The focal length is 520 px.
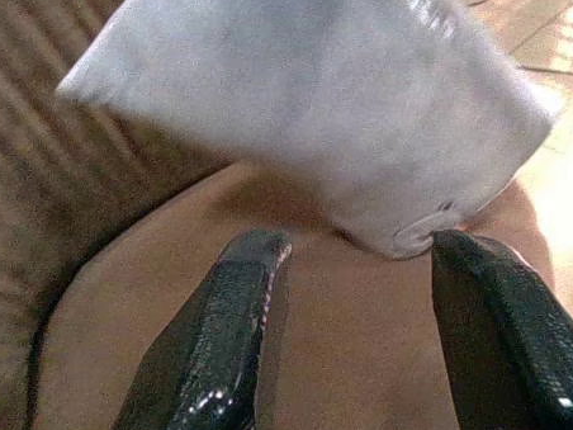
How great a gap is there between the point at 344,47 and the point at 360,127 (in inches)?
2.76

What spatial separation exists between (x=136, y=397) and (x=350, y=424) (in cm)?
42.7

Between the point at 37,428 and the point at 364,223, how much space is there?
356mm

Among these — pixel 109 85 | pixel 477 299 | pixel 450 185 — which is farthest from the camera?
pixel 450 185

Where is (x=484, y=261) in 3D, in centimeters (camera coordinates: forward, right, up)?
(7.8, 3.1, -0.7)

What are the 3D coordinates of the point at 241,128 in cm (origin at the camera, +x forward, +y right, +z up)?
(39.3, -3.4, 6.5)

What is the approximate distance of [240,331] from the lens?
6.6 cm

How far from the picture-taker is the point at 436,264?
0.097m

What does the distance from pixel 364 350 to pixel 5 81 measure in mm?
450

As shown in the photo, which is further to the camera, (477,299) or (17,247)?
(17,247)

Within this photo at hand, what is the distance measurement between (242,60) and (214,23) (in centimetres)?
3.1

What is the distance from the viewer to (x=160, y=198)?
0.667m

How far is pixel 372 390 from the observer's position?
46.7 cm

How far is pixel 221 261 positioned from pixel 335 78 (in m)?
0.328

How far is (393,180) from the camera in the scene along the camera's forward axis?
1.527 feet

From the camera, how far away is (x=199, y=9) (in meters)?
0.335

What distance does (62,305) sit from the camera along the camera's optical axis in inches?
22.84

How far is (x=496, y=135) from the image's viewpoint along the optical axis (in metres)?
0.472

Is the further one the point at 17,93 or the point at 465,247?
the point at 17,93

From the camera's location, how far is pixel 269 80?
374 mm

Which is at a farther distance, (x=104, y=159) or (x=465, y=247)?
(x=104, y=159)

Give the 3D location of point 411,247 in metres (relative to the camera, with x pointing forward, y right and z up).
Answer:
(0.540, 0.132, -0.035)

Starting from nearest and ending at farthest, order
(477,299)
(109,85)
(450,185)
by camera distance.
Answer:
(477,299) → (109,85) → (450,185)
